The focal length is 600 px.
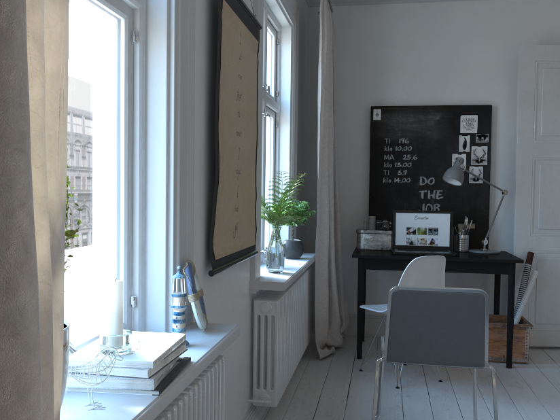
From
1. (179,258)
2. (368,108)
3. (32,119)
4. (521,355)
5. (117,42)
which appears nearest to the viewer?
(32,119)

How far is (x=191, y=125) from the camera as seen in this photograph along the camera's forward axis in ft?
6.62

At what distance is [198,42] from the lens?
2.14 metres

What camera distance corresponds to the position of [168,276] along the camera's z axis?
1.88 m

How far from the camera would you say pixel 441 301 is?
103 inches

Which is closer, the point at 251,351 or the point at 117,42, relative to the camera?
the point at 117,42

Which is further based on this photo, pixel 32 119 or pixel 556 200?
pixel 556 200

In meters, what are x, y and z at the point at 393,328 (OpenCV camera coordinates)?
(0.51, 0.53, 2.69)

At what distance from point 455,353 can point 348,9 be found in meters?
3.28

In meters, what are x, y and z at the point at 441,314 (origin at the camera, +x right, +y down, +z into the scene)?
(0.71, 0.46, 2.63)

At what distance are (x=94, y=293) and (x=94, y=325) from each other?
0.09 metres

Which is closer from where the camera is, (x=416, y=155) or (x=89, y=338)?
(x=89, y=338)

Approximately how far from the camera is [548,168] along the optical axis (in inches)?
183

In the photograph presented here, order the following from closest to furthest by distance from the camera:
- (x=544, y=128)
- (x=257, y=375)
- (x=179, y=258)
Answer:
(x=179, y=258) < (x=257, y=375) < (x=544, y=128)

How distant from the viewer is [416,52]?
4.93 metres

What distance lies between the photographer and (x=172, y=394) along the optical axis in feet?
4.57

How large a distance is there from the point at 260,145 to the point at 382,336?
118cm

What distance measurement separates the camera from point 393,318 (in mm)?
2676

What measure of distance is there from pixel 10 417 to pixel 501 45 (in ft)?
16.1

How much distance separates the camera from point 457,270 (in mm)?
4218

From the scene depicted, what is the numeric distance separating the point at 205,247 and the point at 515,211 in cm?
318

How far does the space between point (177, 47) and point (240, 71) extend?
0.71 meters

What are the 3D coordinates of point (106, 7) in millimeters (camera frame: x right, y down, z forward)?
(-480, -561, 1669)
